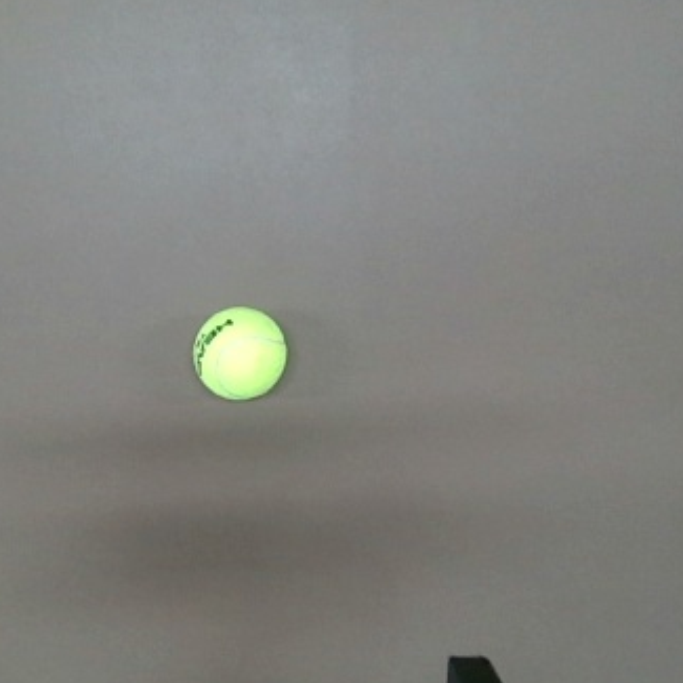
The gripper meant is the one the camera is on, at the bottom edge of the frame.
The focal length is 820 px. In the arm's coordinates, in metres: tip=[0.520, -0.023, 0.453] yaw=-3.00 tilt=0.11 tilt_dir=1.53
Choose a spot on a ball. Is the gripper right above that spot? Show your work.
Ball: pixel (242, 343)
Where the gripper would land: (257, 337)
Error right in the picture ≈ -0.011 m
Error up in the picture ≈ -0.004 m
Picture right, in the arm's axes = (cos(yaw), sin(yaw)) = (cos(-3.00), sin(-3.00)) = (-0.990, -0.141)
Picture up, in the arm's axes = (-sin(yaw), cos(yaw)) = (0.141, -0.990)
Move = error right · picture right + error up · picture up = -0.011 · (-0.990, -0.141) + (-0.004) · (0.141, -0.990) = (0.010, 0.006) m
New position = tip + move = (0.520, -0.023) + (0.010, 0.006) = (0.530, -0.017) m
Distance to move = √(0.010² + 0.006²) = 0.012 m
Lined up (within 0.02 m)? 0.012 < 0.02, so yes
